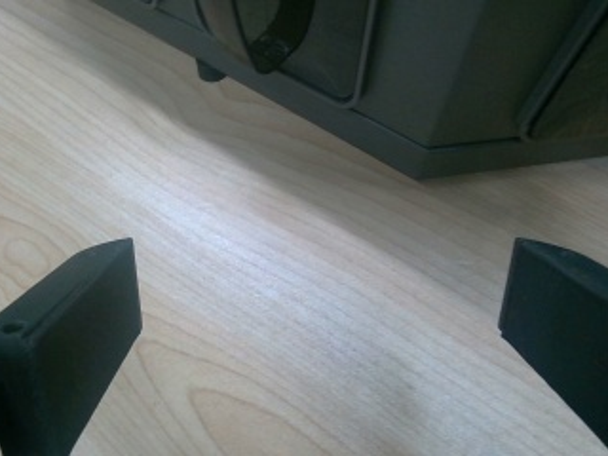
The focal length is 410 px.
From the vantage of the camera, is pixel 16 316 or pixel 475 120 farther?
pixel 475 120

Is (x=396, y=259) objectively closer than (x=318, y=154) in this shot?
Yes

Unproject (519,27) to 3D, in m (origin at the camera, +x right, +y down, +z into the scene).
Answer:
(0.055, -0.051, 0.107)

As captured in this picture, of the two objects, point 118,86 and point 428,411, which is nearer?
point 428,411

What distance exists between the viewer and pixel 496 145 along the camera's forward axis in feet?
0.498

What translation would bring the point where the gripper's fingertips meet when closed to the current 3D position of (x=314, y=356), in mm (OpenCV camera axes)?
(0, 38, 30)

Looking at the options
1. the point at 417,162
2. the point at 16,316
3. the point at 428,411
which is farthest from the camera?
the point at 417,162

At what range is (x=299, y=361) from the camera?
142 millimetres

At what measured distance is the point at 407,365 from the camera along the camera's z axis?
0.142m

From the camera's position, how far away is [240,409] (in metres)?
0.135

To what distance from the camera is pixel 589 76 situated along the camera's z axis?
12.0 cm

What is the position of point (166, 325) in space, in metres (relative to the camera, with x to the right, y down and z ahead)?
(-0.050, 0.035, 0.147)

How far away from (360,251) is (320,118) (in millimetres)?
58

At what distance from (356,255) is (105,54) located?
0.561 feet

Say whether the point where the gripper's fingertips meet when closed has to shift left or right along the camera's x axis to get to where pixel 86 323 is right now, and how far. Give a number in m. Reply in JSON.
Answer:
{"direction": "left", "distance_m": 0.041}

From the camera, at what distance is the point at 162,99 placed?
19.8 centimetres

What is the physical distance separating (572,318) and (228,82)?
176mm

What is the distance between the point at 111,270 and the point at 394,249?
0.360ft

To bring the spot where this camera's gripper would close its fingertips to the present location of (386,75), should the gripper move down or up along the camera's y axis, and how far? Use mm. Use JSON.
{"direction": "up", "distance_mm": 55}

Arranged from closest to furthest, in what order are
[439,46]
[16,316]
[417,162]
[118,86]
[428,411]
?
[16,316] < [439,46] < [428,411] < [417,162] < [118,86]

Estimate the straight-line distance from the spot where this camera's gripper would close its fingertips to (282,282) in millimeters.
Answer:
46

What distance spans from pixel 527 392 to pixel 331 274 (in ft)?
0.246

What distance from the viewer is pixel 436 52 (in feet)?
0.380

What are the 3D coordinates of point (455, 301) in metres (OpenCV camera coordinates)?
(0.055, 0.027, 0.152)

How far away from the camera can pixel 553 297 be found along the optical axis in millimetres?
82

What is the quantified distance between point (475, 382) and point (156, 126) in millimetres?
168

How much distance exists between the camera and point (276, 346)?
144 mm
